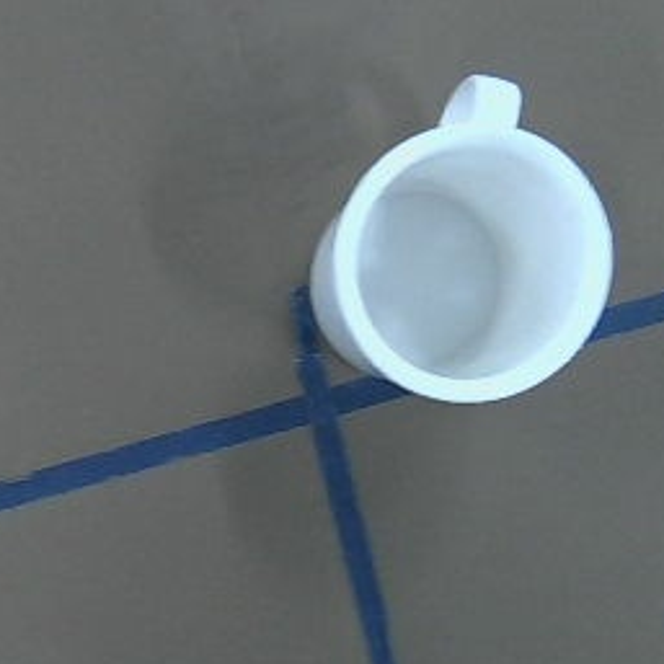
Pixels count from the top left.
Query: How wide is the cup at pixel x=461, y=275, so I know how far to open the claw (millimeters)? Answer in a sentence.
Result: The span of the cup at pixel x=461, y=275 from edge to edge is 80 millimeters.
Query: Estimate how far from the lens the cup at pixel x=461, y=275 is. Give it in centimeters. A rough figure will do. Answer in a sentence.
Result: Measured from the camera, the cup at pixel x=461, y=275 is 39 centimeters away.
